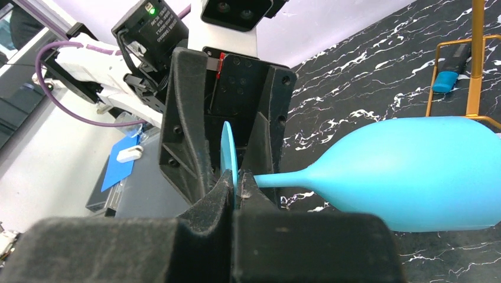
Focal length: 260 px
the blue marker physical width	30 mm
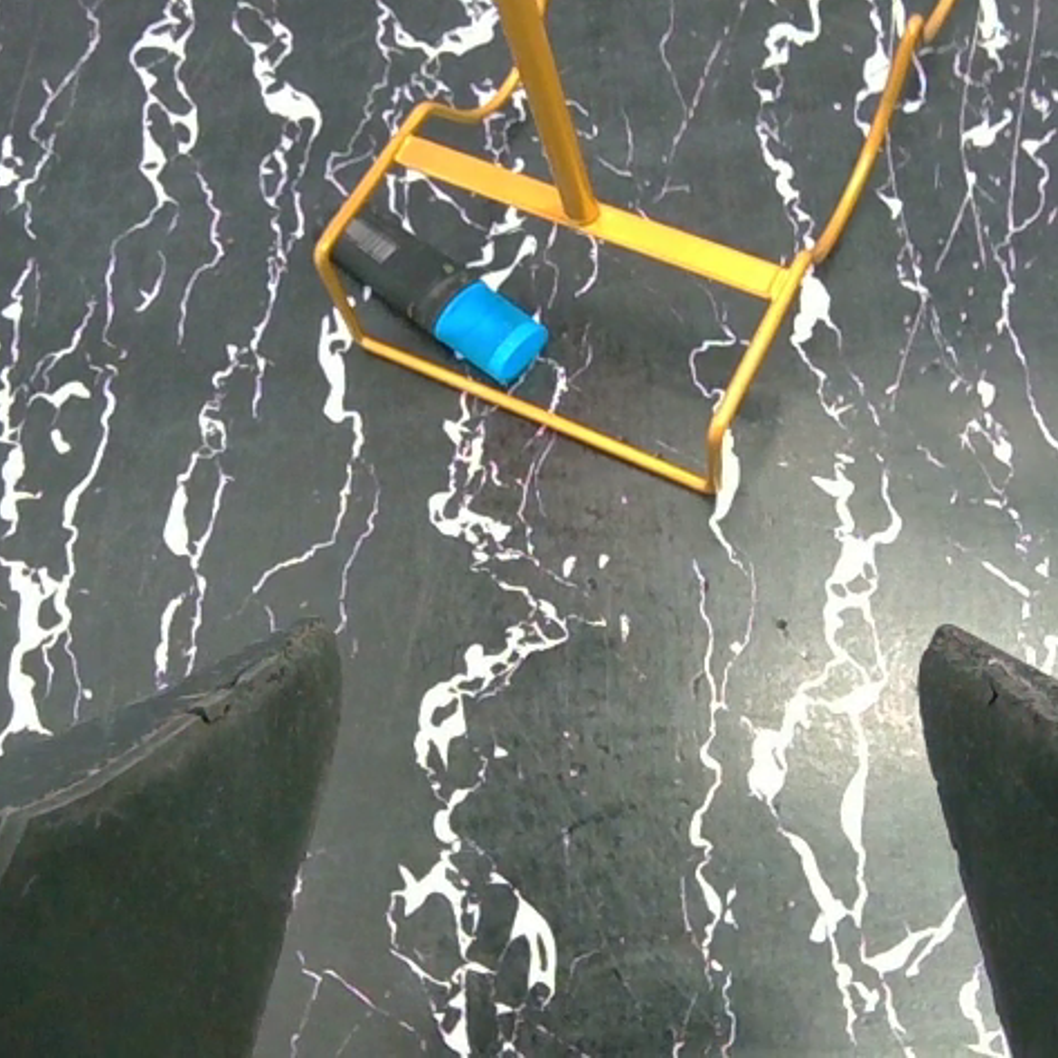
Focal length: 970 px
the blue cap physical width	26 mm
